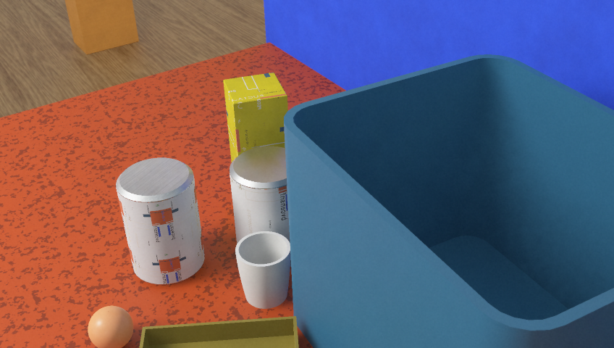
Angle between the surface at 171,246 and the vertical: 0°
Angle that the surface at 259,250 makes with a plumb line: 4°
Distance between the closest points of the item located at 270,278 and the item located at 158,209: 5.2 cm
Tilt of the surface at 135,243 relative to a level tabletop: 90°
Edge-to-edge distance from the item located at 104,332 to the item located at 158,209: 5.9 cm
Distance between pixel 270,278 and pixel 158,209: 12.2 cm
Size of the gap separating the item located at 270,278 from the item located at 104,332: 10.6 cm
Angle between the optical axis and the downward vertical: 56°
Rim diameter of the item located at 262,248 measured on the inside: 4.6 cm
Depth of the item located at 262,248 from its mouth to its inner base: 5.4 cm
